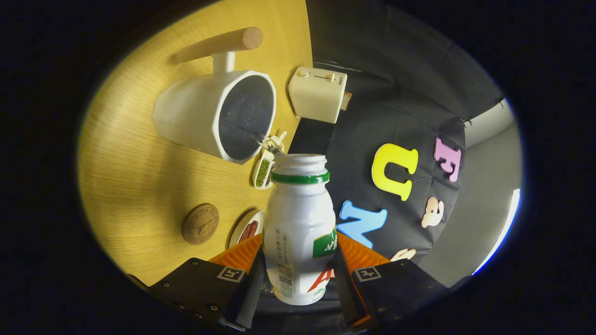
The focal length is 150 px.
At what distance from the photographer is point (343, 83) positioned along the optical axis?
1.087 ft

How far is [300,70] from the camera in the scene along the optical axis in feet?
1.128

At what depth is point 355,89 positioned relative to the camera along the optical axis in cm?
73.4

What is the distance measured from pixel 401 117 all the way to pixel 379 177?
45.0 centimetres

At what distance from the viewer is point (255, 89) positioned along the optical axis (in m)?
0.102

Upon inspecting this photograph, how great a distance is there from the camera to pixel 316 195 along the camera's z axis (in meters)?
0.088

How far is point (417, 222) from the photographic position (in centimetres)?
71.6

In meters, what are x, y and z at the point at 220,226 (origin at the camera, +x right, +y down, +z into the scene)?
(-0.177, 0.134, 0.284)

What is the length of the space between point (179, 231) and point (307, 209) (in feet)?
0.703

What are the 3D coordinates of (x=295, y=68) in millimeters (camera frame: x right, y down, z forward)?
(-18, -398, 387)

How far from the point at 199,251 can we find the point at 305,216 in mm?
275

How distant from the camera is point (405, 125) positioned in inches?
28.15

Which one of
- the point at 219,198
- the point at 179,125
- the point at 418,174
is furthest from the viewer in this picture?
the point at 418,174

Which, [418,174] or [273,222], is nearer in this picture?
[273,222]

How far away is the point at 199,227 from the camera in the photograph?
199 mm

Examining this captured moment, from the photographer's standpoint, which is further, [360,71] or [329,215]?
[360,71]

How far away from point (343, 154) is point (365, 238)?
1.825 feet

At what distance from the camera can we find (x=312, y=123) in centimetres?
75.5

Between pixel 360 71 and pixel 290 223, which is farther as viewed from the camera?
pixel 360 71

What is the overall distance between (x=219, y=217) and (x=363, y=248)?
284 mm

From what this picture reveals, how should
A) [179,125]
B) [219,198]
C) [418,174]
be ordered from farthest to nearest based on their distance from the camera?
[418,174], [219,198], [179,125]

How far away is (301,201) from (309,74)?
1.382ft

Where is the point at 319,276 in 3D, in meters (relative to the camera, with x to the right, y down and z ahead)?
(0.014, 0.090, 0.090)
